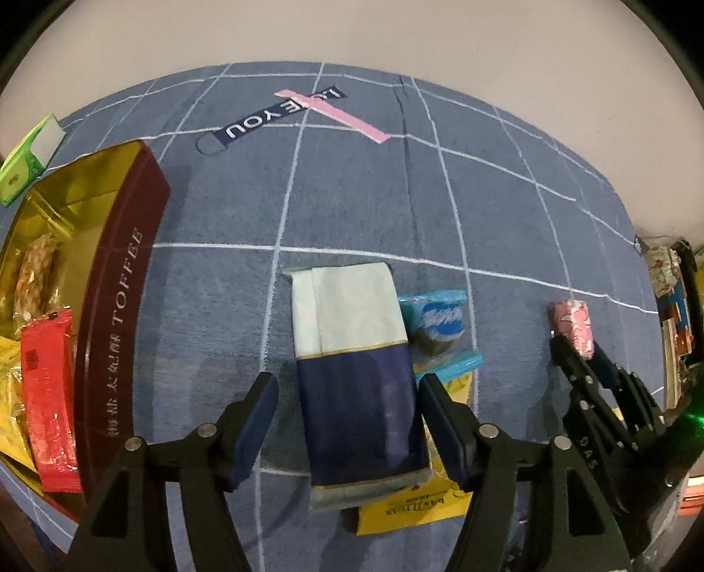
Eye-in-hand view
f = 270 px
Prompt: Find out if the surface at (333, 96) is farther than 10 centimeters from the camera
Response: yes

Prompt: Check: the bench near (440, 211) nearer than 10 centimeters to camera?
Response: no

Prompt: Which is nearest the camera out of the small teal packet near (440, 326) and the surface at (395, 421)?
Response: the surface at (395, 421)

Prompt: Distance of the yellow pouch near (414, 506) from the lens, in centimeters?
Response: 10.8 centimeters

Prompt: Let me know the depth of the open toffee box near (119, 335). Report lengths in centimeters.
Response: 11.1 centimeters

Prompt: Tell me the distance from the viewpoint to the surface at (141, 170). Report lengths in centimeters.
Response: 11.8 centimeters

